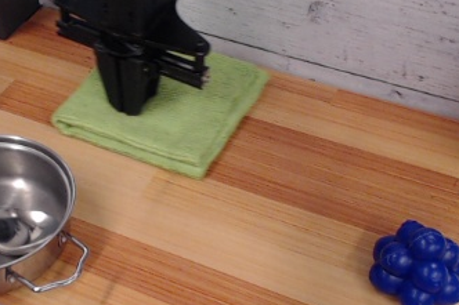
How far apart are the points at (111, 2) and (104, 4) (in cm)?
0.6
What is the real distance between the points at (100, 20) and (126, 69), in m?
0.043
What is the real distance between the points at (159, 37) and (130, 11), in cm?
2.3
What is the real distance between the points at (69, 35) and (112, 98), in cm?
4.7
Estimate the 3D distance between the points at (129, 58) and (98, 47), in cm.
2.0
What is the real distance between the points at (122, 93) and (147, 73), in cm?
4.1
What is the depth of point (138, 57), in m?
0.489
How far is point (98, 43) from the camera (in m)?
0.498
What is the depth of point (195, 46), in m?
0.471
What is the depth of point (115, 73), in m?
0.511
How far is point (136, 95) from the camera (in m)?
0.512
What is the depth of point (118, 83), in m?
0.519
